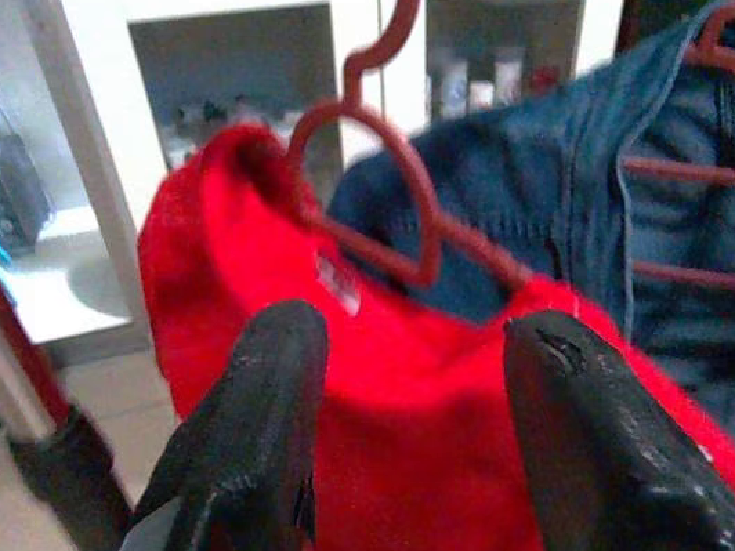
How far does pixel x=112, y=182 lie from the point of view of this shot, in centimetres? Just the number.
79.3
How far does pixel x=43, y=29 lie from the point of view of this shot, in centimetres? Just the number.
71.9
How far does pixel x=178, y=113 lie from the point of view of this shot, in centimetres? Just the number.
79.2
How far does pixel x=509, y=53 lie from the point of view of this shot, in centimetres? Just the number.
89.2
